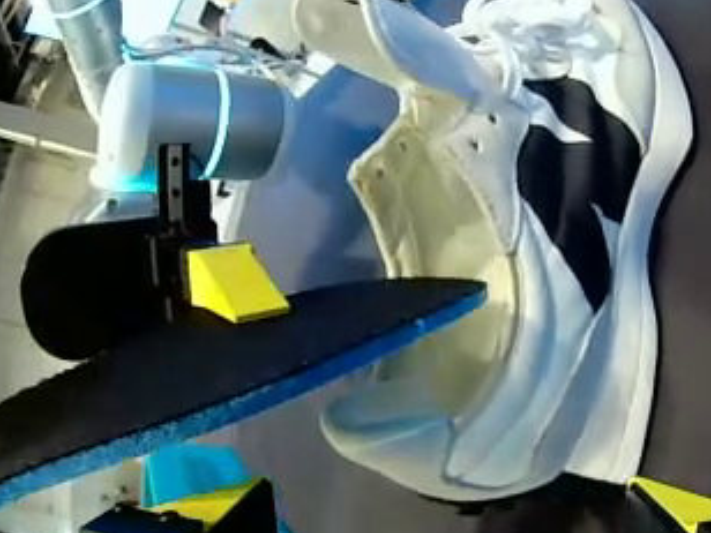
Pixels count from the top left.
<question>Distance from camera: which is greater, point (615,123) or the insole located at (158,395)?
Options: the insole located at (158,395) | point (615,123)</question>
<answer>point (615,123)</answer>
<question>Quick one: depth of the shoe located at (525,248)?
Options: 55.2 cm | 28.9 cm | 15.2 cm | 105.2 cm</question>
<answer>15.2 cm</answer>
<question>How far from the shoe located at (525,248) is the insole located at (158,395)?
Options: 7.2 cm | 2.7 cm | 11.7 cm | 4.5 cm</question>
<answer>11.7 cm</answer>
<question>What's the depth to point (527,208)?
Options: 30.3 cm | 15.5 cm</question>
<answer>15.5 cm</answer>
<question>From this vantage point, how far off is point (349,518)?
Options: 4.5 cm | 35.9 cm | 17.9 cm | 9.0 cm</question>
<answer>35.9 cm</answer>
